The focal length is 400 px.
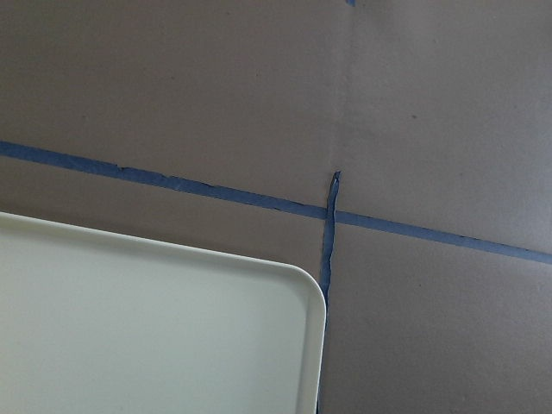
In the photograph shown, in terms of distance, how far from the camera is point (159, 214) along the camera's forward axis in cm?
28.7

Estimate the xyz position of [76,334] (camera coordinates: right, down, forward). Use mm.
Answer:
(-128, 80, 256)

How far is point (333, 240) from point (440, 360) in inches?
5.54

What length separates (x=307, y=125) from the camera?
1.119 feet

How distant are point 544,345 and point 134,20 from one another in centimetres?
46.7

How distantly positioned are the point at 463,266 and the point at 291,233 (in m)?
0.172

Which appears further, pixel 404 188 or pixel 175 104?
pixel 404 188

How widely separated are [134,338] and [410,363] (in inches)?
8.68

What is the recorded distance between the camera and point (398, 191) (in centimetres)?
36.0

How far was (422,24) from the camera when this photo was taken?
40.7 centimetres

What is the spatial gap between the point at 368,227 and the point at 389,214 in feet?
0.081

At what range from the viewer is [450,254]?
0.367 m

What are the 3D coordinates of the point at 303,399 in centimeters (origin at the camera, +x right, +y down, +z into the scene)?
(2.0, 14.0, 29.4)

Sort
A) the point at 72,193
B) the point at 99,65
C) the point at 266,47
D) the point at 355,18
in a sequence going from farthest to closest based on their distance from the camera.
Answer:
the point at 355,18, the point at 266,47, the point at 99,65, the point at 72,193

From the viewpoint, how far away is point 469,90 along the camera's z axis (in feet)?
1.353

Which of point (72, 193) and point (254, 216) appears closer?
point (72, 193)

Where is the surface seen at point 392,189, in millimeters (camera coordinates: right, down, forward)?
(103, -18, 358)

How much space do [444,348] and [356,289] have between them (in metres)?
0.099

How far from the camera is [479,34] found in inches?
17.04

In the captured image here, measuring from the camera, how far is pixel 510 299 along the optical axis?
1.251ft

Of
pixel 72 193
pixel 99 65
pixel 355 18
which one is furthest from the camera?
pixel 355 18

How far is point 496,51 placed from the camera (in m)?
0.437

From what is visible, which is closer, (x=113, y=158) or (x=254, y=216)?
(x=113, y=158)
